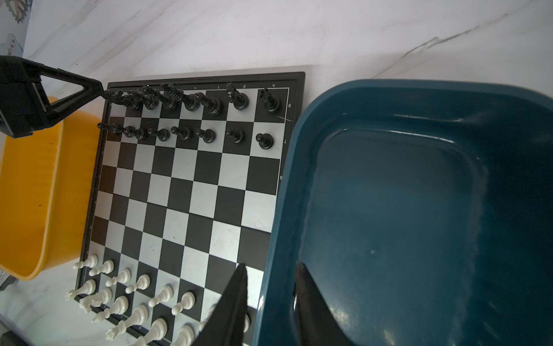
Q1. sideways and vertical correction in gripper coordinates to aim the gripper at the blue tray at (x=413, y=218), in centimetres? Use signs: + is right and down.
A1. (13.0, 3.0)

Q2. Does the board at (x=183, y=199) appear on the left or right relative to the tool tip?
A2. left

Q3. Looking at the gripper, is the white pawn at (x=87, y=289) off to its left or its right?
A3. left

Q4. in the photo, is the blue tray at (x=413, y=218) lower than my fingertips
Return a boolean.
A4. false

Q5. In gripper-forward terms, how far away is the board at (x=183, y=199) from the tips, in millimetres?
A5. 134

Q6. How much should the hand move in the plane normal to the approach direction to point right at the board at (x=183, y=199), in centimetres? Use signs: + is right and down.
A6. (-10.3, 5.7)

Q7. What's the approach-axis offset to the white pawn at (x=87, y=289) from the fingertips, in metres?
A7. 0.110

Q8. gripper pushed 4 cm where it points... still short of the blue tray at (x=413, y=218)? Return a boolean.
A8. true

